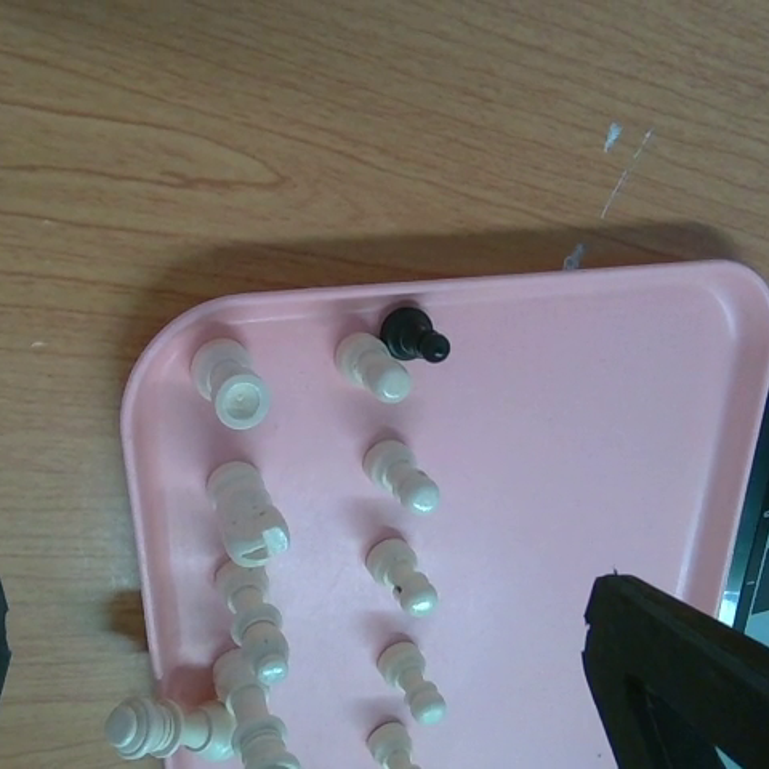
end effector to the small black pawn at pixel (410, 337) axial (inches): 3.7
end effector to the pink tray at pixel (580, 431) axial (inches): 4.7
left or right from the jaws to the small black pawn at pixel (410, 337): right
vertical error from the tool axis to the small black pawn at pixel (410, 337), wrist view (inches; use signs: + is down): -0.4
side shift to align with the pink tray at pixel (580, 431) (inches; use signs: + is right): +3.9
